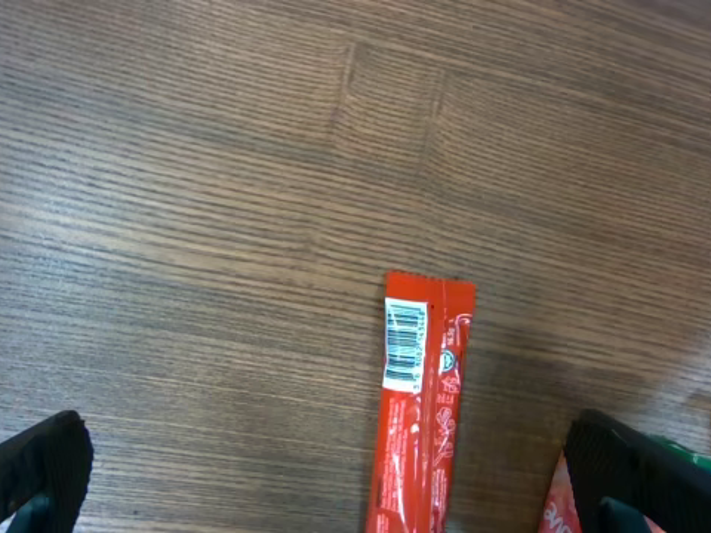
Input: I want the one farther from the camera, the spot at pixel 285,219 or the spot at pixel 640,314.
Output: Looks like the spot at pixel 640,314.
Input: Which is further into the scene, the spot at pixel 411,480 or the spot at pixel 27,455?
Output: The more distant is the spot at pixel 411,480.
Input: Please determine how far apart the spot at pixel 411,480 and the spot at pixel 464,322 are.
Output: Approximately 6.1 cm.
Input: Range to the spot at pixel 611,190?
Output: It's 20.1 cm away.
